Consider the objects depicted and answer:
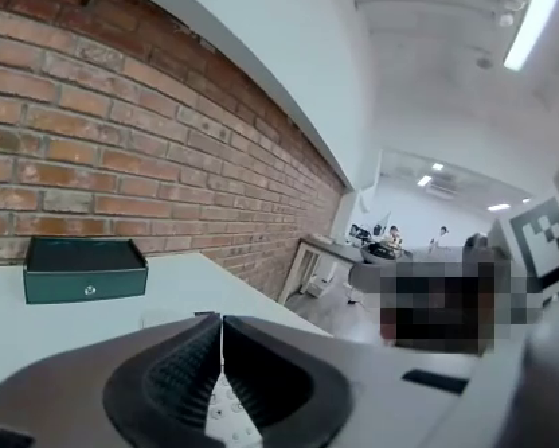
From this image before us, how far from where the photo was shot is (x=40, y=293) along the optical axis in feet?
0.60

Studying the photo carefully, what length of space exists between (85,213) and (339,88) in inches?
58.98

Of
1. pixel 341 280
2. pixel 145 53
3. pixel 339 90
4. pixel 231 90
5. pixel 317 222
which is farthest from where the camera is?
pixel 341 280

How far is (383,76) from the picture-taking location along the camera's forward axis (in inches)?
102.41

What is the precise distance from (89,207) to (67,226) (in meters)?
0.07

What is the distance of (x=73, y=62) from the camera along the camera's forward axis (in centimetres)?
20.4

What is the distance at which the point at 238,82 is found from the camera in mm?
640

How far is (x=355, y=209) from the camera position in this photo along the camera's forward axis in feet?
9.70

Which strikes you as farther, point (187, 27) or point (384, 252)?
point (384, 252)

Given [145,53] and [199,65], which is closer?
[145,53]

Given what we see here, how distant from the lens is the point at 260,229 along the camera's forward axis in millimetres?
1119

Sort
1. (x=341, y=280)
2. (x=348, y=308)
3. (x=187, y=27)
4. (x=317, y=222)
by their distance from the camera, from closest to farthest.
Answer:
1. (x=187, y=27)
2. (x=317, y=222)
3. (x=348, y=308)
4. (x=341, y=280)

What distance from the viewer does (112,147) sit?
35.0cm

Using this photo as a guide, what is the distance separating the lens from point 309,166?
1.49 metres

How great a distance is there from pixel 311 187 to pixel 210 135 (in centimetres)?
113.8

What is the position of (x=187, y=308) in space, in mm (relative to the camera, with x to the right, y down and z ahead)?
(-195, 193, 401)

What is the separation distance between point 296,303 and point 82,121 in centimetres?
239.2

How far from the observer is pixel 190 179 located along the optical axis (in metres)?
0.59

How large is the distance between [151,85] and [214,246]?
0.63 meters

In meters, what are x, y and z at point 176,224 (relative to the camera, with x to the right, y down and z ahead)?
(-0.331, 0.002, 0.603)

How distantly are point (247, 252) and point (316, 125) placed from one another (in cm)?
75.4

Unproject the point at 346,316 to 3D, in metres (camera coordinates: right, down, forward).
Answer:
(0.838, 1.107, 2.425)

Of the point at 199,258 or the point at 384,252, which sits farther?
the point at 384,252
